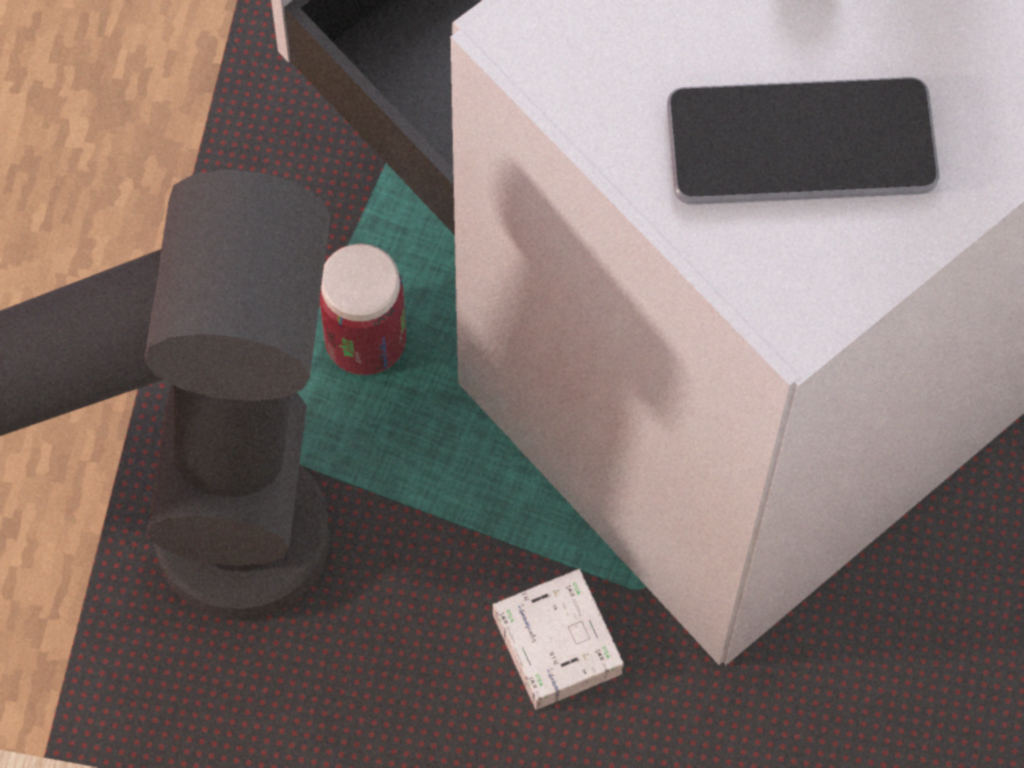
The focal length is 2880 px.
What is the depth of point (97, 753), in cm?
213.7
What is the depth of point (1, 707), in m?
2.792
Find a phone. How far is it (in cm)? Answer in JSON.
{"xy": [802, 140], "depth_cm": 171.8}
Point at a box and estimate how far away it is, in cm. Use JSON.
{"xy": [557, 639], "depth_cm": 214.5}
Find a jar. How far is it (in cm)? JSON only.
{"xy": [363, 309], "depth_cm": 215.0}
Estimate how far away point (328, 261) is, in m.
2.165
